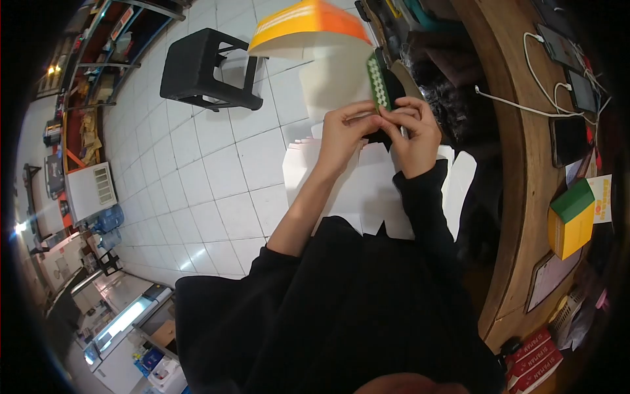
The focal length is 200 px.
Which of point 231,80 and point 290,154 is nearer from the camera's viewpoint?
point 290,154

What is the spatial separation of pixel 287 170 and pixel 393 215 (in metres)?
0.208

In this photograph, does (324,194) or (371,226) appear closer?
(324,194)

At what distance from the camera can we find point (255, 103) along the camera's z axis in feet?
3.103

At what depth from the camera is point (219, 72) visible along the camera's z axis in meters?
0.927

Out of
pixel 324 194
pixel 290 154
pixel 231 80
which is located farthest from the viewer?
pixel 231 80

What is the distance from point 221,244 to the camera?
130.8 cm

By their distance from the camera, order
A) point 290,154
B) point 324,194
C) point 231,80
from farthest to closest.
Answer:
point 231,80, point 290,154, point 324,194

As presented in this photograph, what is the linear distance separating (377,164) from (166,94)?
34.19 inches

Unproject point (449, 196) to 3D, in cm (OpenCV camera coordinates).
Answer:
(21.2, -0.2, 28.2)

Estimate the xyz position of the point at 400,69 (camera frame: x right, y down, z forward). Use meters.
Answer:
(0.247, -0.400, 0.499)

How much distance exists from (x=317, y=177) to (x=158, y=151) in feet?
5.486

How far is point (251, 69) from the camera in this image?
2.590 feet

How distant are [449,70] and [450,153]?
509mm

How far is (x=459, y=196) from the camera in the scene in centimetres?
27.3

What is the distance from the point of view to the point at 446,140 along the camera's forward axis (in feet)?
1.711

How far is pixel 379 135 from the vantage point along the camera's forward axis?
0.969ft

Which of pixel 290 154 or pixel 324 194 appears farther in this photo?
pixel 290 154

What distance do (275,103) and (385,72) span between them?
578 mm

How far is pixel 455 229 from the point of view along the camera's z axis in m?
0.293

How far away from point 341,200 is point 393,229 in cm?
11.2

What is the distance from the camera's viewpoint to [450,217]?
29.2 cm

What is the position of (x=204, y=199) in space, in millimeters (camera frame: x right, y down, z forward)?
(-819, 12, 1240)
